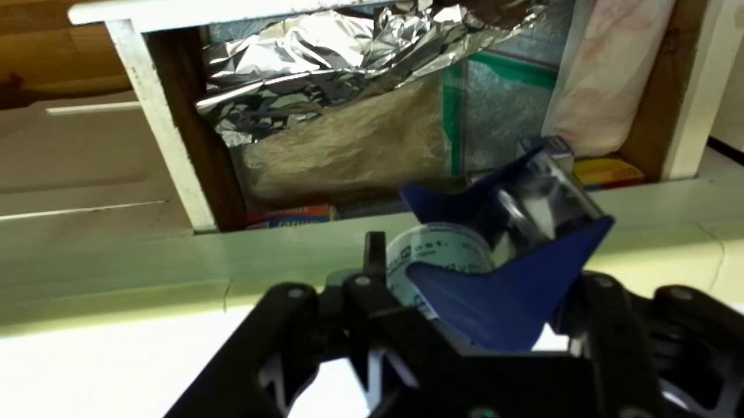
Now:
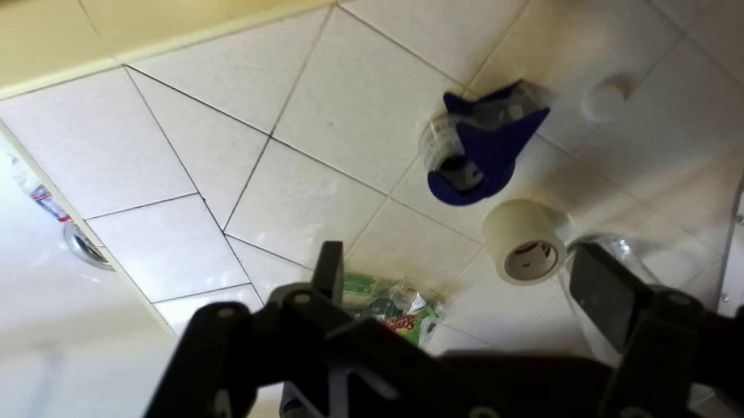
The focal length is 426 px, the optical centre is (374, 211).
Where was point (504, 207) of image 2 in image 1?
out of view
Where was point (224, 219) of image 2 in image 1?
out of view
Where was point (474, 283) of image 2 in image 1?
out of view
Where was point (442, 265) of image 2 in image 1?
out of view
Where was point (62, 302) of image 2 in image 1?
out of view
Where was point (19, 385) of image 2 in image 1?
out of view
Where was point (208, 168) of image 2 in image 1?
out of view
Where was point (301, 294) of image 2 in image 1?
on the gripper
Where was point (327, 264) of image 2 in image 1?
on the gripper
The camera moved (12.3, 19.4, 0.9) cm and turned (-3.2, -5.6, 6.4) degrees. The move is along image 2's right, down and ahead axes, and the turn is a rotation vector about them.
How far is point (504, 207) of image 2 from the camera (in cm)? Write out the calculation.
In image 1: out of view, so can't triangulate
Estimated depth ~ 37.1 cm
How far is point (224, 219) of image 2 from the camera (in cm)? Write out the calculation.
In image 1: out of view, so can't triangulate
Estimated depth ~ 37.4 cm
